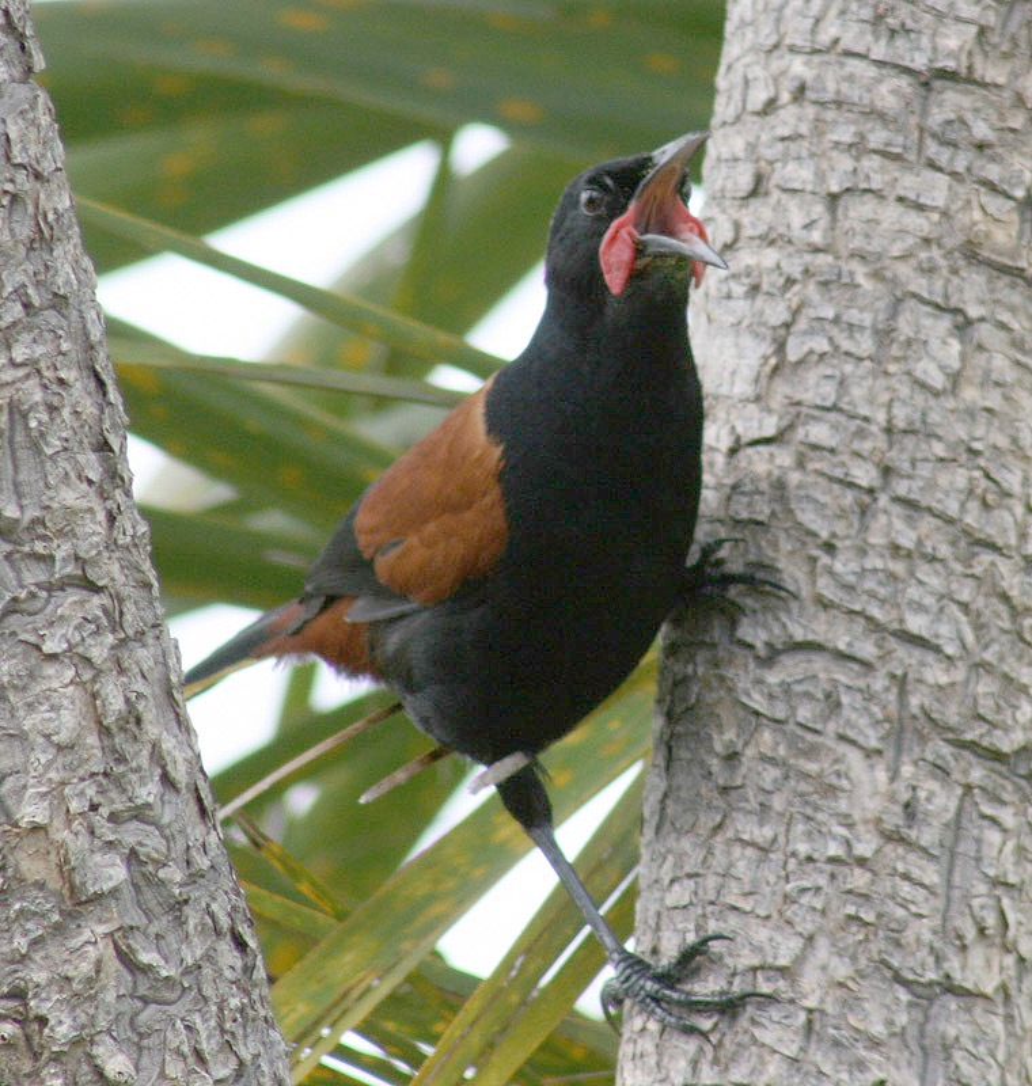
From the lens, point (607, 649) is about 55.3 centimetres away.
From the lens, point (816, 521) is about 51.0 centimetres away.
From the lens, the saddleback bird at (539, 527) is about 54.7 centimetres away.
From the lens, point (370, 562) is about 61.2 centimetres away.
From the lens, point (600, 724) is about 59.4 centimetres away.
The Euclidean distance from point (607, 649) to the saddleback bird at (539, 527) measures 3.4 centimetres.
